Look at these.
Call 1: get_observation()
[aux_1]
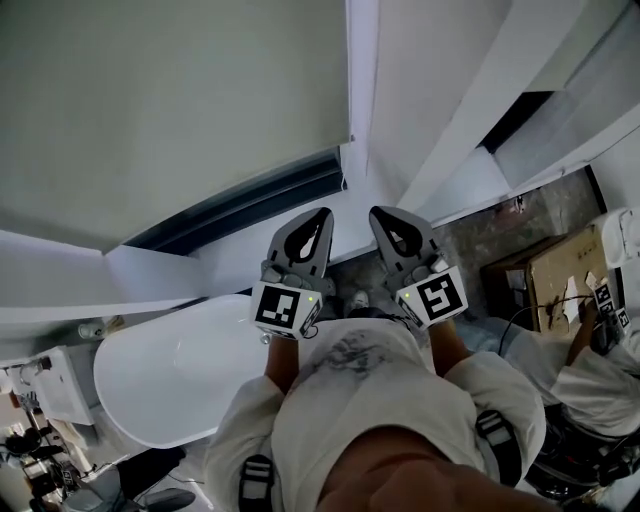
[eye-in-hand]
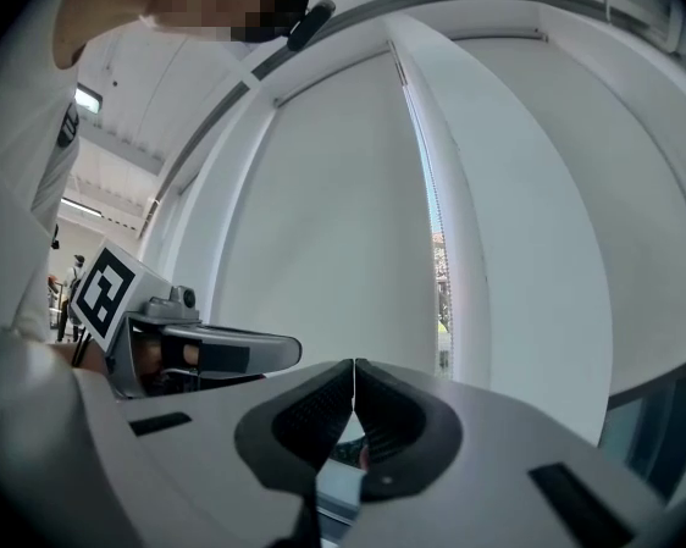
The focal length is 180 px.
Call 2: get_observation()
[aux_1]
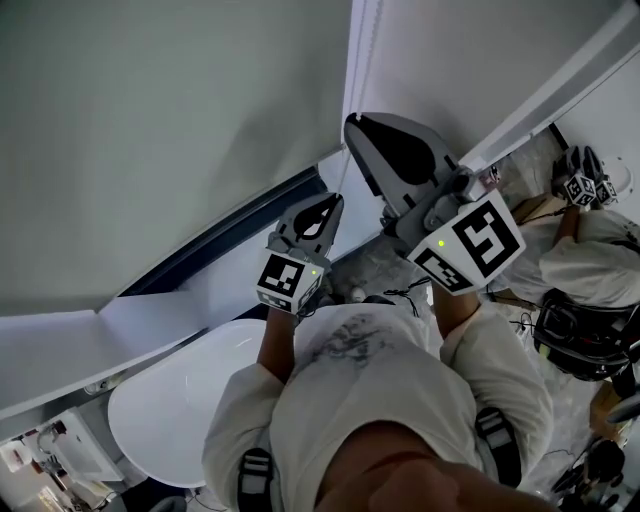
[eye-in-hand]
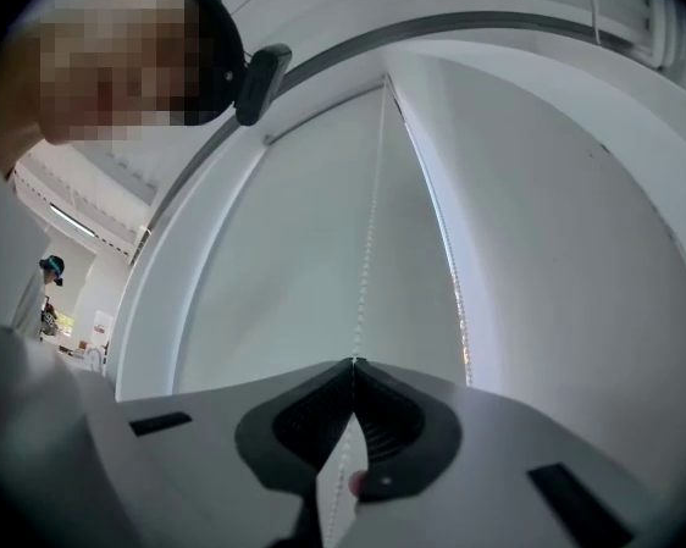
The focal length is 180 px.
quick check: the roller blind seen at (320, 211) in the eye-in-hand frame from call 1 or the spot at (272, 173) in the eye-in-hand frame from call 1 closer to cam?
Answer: the roller blind seen at (320, 211) in the eye-in-hand frame from call 1
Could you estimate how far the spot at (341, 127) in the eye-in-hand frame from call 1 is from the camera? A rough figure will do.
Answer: approx. 51cm
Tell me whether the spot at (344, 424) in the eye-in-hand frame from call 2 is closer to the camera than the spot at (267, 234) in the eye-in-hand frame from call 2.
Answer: yes
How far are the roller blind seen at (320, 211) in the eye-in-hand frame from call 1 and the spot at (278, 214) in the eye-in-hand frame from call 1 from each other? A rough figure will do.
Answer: approx. 16cm
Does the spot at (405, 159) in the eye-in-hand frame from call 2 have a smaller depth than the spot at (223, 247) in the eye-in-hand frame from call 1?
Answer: yes
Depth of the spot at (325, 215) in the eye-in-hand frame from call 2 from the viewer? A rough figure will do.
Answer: approx. 38cm
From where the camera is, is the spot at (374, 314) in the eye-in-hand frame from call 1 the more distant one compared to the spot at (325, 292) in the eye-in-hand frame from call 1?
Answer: no
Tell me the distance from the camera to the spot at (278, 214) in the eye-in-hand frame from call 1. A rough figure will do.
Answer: approx. 53cm
